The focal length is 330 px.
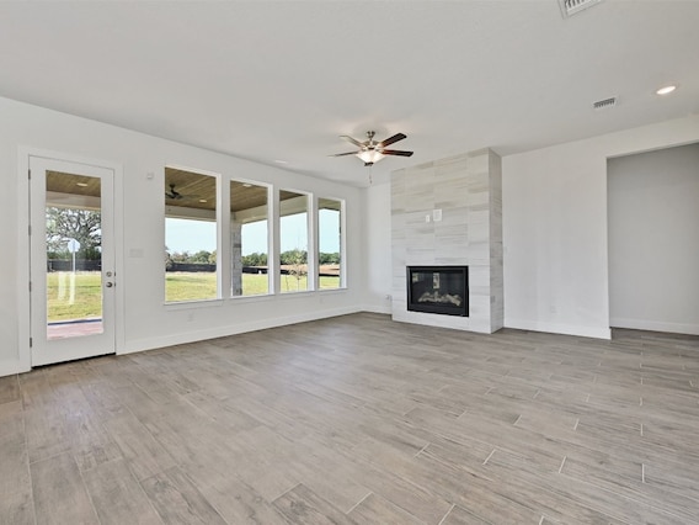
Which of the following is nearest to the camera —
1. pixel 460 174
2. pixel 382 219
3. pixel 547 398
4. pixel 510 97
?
pixel 547 398

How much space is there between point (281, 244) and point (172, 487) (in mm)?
4868

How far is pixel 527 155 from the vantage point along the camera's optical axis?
18.8 feet

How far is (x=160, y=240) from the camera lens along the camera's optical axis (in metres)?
4.59

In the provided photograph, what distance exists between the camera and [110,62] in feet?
9.30

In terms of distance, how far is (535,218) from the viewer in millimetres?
5667

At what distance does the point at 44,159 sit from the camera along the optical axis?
3.67 metres

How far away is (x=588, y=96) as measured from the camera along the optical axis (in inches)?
148

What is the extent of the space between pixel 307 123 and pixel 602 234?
4.63m

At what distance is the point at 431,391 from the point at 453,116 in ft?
10.7

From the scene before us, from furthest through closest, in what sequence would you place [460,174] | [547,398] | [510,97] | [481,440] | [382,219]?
[382,219], [460,174], [510,97], [547,398], [481,440]

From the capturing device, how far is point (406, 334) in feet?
17.7

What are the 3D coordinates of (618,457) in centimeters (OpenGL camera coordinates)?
(159, -116, -203)

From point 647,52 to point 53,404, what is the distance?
594 cm

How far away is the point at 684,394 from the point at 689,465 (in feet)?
4.58

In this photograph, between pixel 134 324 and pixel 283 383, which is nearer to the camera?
pixel 283 383

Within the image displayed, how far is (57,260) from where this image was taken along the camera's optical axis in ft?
12.4

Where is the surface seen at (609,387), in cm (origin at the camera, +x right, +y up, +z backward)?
(239, -115, -315)

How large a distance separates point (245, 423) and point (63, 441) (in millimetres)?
1177

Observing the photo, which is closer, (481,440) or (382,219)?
(481,440)

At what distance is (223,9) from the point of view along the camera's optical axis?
2.30 meters

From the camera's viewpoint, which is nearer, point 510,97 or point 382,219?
point 510,97

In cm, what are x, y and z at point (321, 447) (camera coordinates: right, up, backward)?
(-18, -118, -208)
